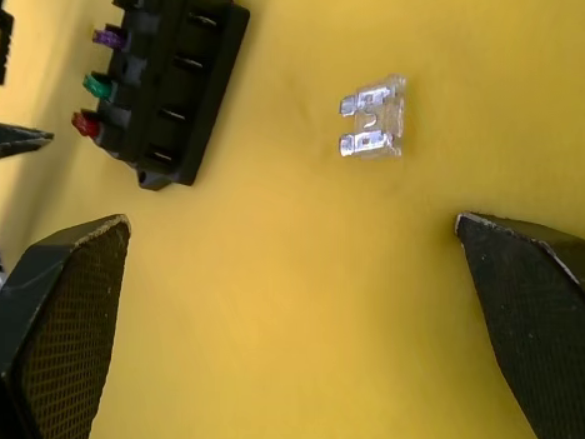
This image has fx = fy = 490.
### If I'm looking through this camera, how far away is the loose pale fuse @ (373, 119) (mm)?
115 millimetres

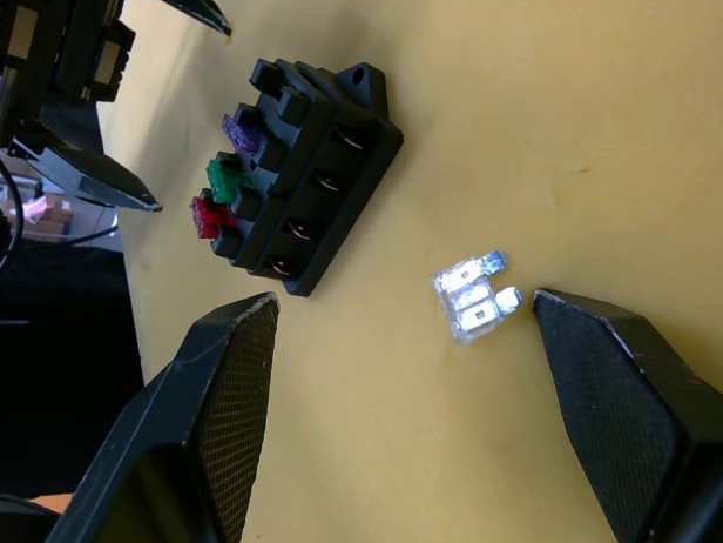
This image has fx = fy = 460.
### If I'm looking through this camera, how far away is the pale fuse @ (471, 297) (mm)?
109 millimetres

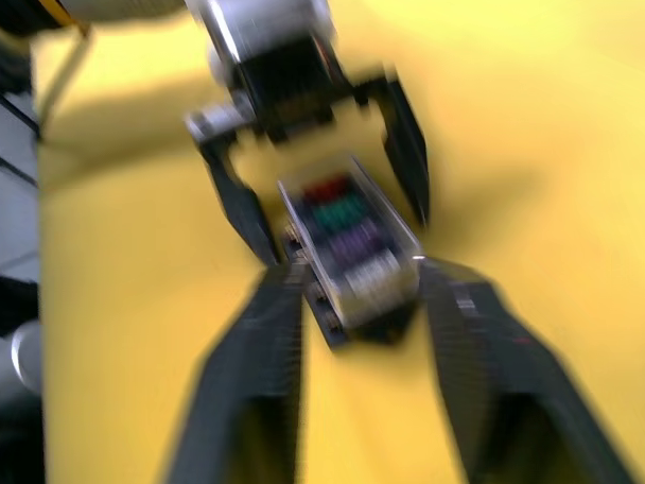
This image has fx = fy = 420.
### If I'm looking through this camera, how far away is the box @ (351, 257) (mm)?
170 millimetres

